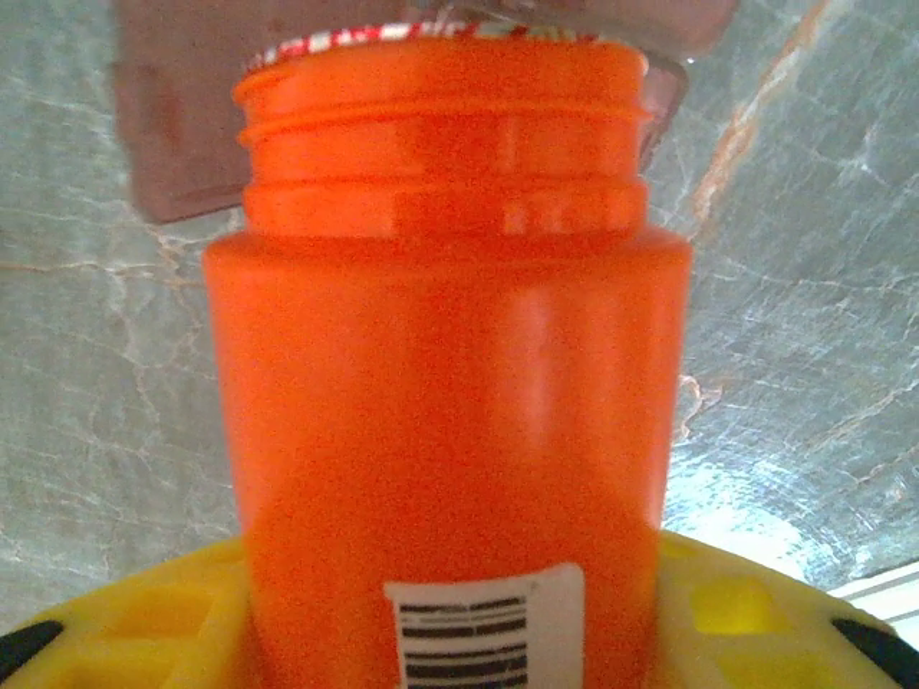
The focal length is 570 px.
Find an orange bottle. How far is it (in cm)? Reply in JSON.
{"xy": [448, 293], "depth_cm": 4.8}
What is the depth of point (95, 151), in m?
0.114
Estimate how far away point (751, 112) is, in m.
0.103
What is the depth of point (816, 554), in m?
0.200
